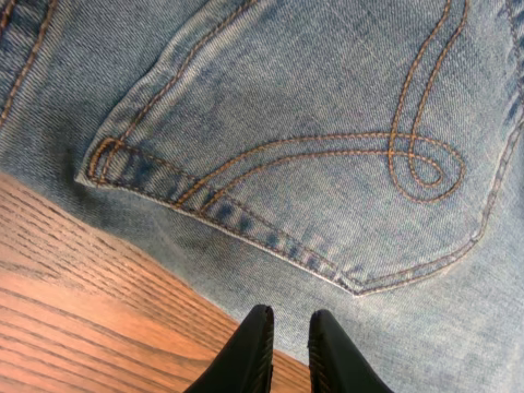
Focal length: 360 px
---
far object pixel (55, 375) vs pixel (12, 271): pixel (55, 375)
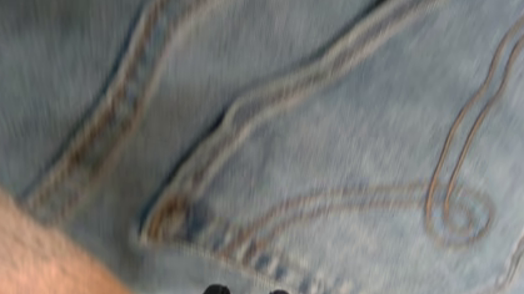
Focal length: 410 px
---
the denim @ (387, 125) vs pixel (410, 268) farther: pixel (410, 268)
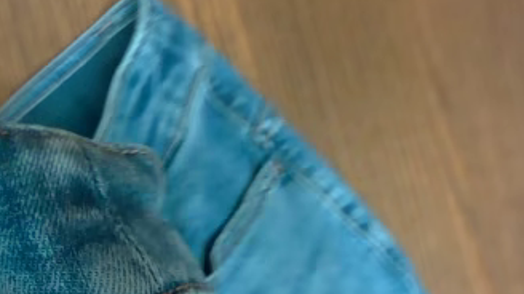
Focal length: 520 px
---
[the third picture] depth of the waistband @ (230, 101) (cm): 27.4
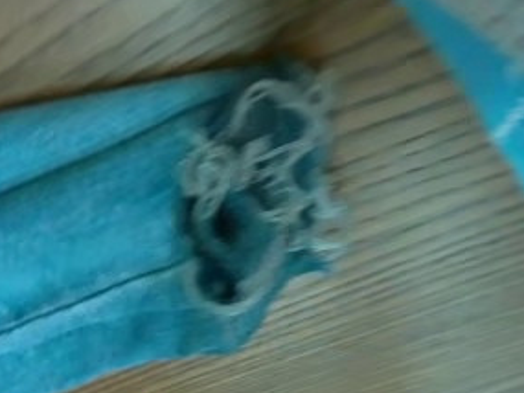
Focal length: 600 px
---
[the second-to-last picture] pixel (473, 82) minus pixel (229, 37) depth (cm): 7.6
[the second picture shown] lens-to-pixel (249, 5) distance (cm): 14.0
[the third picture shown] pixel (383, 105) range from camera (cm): 31.9
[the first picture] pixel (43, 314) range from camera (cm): 16.1
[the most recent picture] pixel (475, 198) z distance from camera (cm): 19.3
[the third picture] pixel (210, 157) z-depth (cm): 26.7
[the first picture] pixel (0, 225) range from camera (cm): 14.3
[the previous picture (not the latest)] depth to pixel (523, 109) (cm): 37.1
